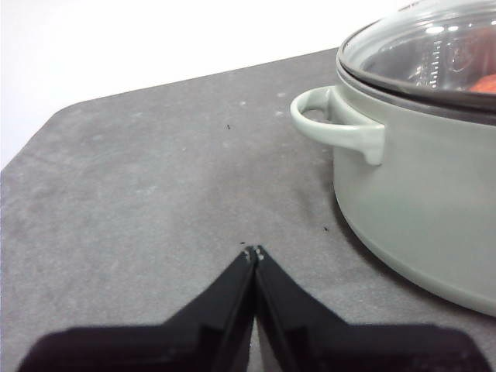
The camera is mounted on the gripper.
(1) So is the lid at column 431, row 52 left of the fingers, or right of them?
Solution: right
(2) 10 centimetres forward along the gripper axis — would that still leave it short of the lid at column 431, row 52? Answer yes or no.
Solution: yes
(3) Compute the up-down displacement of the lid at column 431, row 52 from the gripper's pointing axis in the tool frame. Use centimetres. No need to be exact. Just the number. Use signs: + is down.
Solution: -7
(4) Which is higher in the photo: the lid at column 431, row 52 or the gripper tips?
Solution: the lid at column 431, row 52
